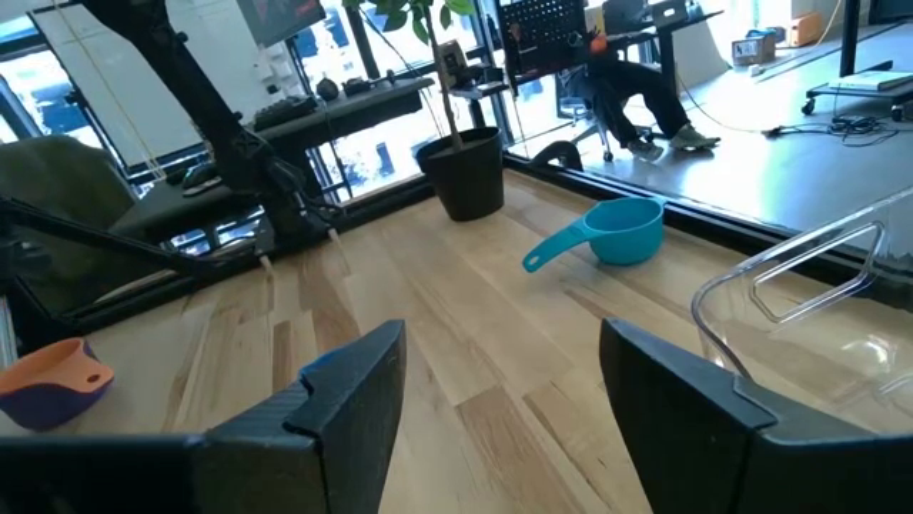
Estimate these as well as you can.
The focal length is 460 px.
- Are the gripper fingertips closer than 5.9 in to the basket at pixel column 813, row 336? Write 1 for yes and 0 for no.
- 0
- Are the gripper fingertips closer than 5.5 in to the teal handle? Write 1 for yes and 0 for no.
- 0
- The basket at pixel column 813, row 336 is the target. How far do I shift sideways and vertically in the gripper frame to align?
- 8.4 in to the right and 3.7 in down
